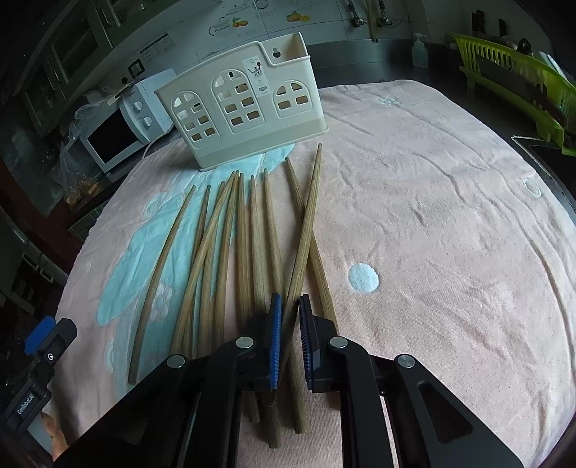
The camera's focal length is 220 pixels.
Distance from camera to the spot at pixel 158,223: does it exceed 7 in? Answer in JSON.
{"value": true}
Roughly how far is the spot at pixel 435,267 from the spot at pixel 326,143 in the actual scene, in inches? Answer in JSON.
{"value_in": 8}
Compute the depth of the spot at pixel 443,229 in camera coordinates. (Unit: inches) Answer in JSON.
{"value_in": 5}
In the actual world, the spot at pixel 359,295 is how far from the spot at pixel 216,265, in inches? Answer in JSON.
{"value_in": 5}
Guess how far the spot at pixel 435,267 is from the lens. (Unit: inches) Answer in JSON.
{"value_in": 5}
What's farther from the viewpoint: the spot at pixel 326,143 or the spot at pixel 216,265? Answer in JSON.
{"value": "spot at pixel 326,143"}
